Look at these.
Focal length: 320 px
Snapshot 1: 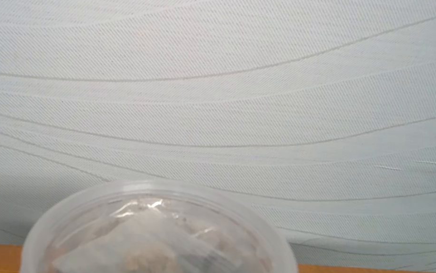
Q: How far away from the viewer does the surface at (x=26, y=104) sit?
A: 30.4 cm
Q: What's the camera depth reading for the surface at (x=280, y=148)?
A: 39.7 cm
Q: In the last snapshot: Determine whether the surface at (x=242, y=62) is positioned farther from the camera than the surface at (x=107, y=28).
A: yes
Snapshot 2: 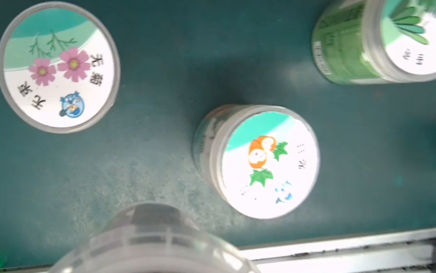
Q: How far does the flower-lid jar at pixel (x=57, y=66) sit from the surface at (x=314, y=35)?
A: 25.2 cm
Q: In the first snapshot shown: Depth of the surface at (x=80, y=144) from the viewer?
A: 33.3 cm
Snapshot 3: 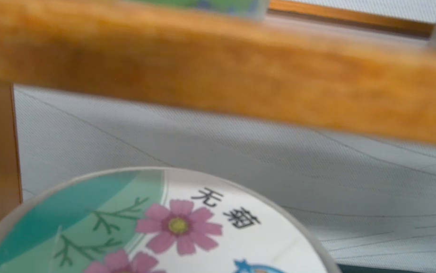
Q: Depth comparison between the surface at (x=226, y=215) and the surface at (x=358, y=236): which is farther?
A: the surface at (x=358, y=236)
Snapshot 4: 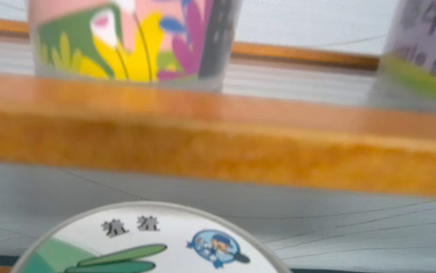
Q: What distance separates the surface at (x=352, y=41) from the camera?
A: 38.1 cm
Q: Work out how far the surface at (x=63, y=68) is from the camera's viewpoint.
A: 6.5 cm
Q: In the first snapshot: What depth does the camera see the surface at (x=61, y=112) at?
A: 31.6 cm
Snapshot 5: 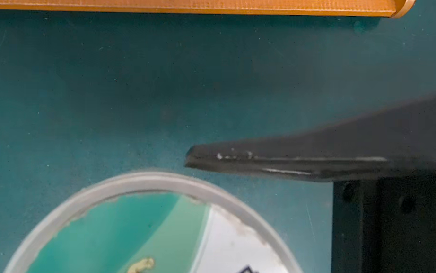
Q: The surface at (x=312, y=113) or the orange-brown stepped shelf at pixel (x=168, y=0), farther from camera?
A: the surface at (x=312, y=113)
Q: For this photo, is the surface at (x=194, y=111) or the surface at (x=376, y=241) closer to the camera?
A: the surface at (x=376, y=241)
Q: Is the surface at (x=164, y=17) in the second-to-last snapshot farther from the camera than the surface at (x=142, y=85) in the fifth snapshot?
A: no
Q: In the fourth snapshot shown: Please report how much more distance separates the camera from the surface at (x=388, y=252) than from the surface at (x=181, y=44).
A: 44.5 cm
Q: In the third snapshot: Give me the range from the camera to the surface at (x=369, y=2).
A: 34.9 cm
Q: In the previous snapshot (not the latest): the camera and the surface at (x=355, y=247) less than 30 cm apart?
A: no
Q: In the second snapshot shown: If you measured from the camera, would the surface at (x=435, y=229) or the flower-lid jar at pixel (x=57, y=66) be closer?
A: the flower-lid jar at pixel (x=57, y=66)
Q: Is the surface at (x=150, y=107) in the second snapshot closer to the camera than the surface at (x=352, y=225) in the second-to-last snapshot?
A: yes
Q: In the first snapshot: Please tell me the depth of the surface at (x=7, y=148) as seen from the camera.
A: 31.4 cm
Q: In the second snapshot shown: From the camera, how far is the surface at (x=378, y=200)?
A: 39.7 cm
